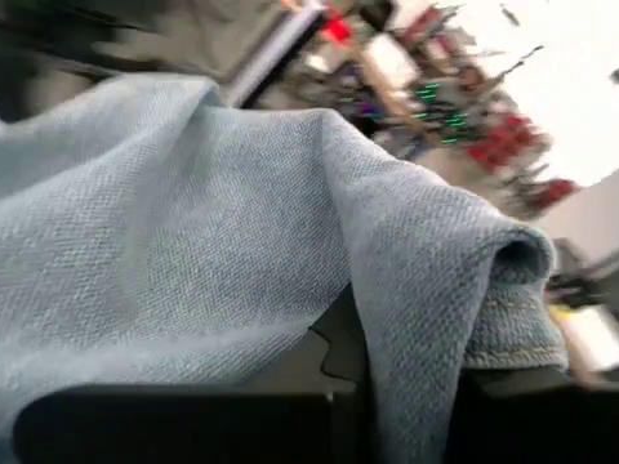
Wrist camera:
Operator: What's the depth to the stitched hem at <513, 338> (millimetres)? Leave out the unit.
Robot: 69
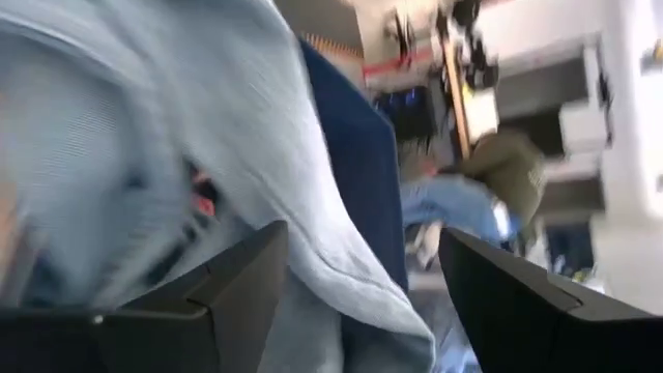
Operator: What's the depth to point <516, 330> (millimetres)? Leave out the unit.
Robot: 70
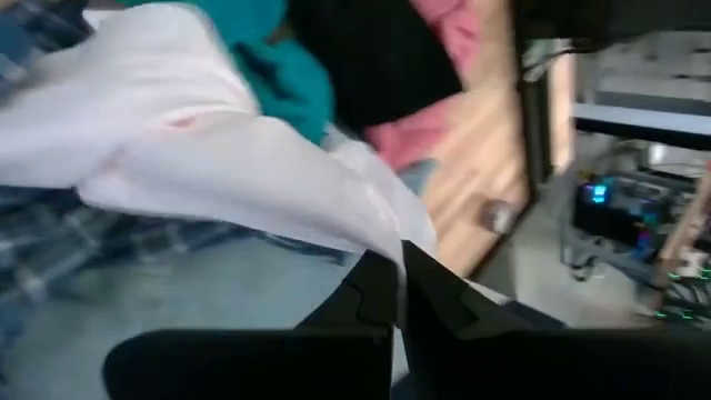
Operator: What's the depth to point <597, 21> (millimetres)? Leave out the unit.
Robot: 452
